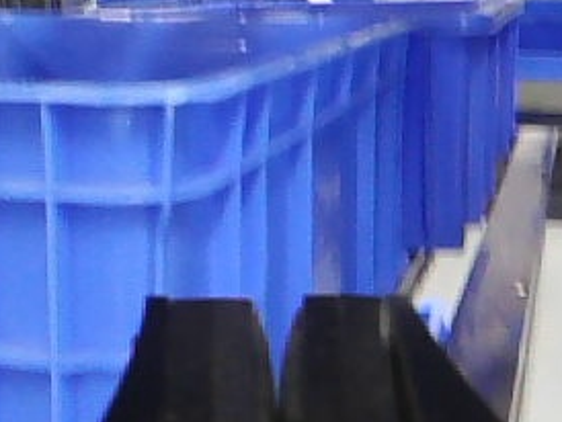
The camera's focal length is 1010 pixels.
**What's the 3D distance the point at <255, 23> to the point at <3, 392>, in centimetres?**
approx 40.3 cm

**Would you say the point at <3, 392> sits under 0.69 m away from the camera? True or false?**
true

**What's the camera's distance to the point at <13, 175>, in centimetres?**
27.6 cm.

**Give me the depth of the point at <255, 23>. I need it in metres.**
It's 0.659 m away.

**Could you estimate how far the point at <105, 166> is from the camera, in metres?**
It's about 0.269 m away.

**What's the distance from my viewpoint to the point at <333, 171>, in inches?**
17.6 in, roughly.

